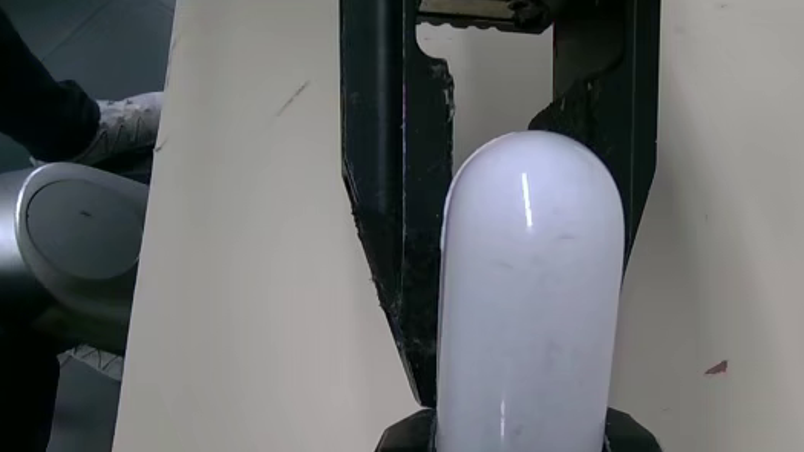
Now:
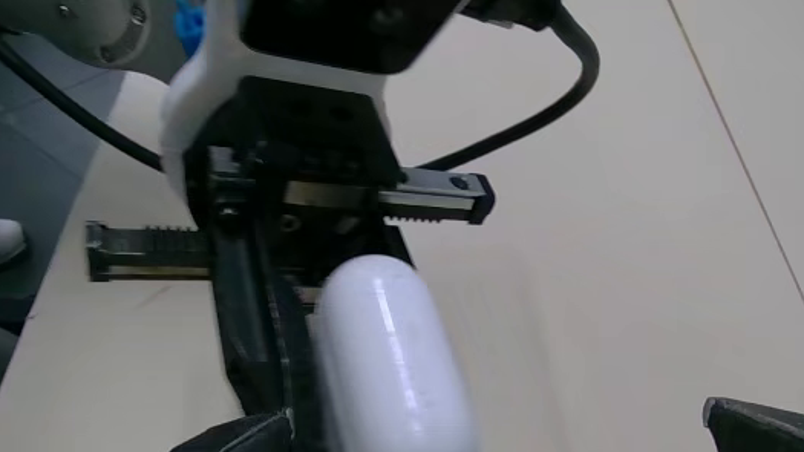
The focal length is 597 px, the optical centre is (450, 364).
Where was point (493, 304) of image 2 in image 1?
[779, 26]
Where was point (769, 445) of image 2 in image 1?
on the gripper
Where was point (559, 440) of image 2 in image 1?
out of view
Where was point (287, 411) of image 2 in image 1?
on the gripper
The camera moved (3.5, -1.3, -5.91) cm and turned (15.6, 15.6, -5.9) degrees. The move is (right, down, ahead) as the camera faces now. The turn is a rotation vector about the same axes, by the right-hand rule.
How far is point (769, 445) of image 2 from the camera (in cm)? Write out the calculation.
In image 1: it moves with the camera, so can't triangulate
Estimated depth: about 8.3 cm
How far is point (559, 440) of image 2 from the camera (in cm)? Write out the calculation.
In image 1: out of view, so can't triangulate
Estimated depth: about 26.2 cm
